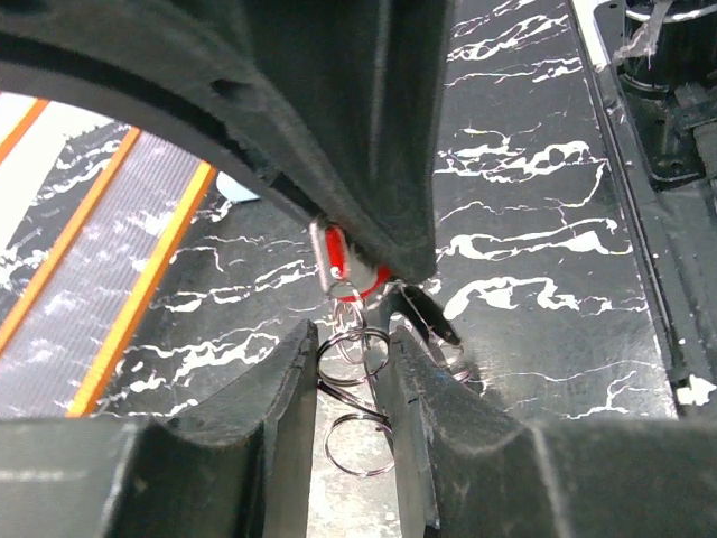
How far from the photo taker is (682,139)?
0.986 ft

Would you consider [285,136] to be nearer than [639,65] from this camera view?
Yes

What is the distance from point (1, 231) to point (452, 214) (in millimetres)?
625

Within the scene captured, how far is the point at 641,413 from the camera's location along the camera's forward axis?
0.772 feet

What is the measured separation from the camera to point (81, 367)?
16.58 inches

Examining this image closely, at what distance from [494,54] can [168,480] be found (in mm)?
465

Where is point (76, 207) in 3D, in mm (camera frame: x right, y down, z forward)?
(-356, -77, 610)

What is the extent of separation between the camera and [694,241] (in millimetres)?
272

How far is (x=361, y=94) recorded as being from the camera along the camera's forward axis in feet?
0.368

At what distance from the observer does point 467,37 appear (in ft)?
1.513

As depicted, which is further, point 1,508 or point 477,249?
point 477,249

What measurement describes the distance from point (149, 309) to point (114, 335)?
44mm

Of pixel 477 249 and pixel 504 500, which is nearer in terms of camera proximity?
pixel 504 500

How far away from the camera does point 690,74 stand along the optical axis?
12.11 inches

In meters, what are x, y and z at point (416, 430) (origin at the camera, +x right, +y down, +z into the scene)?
(0.009, 0.026, 0.078)

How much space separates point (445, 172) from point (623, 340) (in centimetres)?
18.2

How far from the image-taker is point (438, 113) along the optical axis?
0.413 feet

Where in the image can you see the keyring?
[354,356]
